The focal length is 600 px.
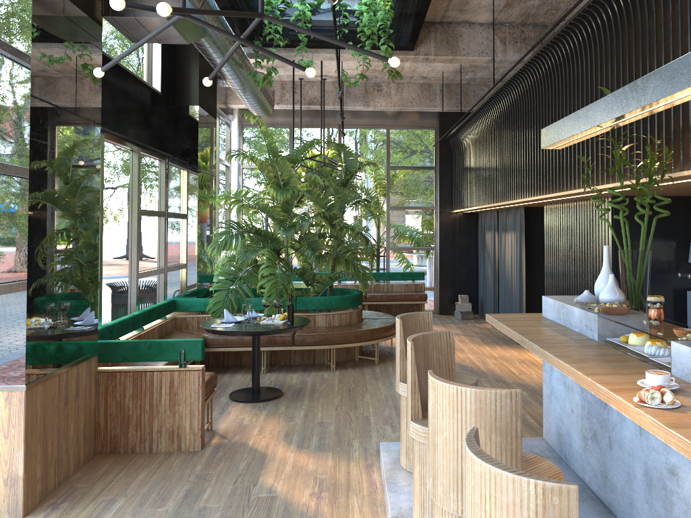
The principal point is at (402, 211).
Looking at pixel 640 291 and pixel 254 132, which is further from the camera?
pixel 254 132

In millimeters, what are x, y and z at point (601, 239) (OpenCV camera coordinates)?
(2026, 285, 6100)

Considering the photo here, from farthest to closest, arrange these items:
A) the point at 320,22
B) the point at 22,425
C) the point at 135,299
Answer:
the point at 320,22 → the point at 135,299 → the point at 22,425

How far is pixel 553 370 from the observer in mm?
4257

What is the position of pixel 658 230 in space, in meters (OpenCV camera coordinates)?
(2.52, 0.19, 5.90)

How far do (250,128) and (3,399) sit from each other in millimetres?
8779

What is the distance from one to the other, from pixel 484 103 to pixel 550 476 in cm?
668

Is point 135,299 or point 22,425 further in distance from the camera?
point 135,299

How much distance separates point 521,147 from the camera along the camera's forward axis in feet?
23.7

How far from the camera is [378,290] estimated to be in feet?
38.7

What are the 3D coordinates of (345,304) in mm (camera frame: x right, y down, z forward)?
(-740, 1205, 7727)

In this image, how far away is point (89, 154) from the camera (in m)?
4.43

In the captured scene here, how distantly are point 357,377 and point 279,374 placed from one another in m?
0.93

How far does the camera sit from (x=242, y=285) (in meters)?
7.55

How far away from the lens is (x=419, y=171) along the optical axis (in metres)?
12.1

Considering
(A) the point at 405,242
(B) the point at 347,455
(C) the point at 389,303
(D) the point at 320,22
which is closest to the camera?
(B) the point at 347,455

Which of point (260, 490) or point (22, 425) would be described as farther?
point (260, 490)

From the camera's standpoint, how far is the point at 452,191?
470 inches

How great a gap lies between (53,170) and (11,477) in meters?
1.87

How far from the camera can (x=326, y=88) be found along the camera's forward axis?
11135 mm

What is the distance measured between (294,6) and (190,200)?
2.78 metres

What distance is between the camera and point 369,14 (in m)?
7.05

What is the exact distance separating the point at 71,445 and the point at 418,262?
27.4ft
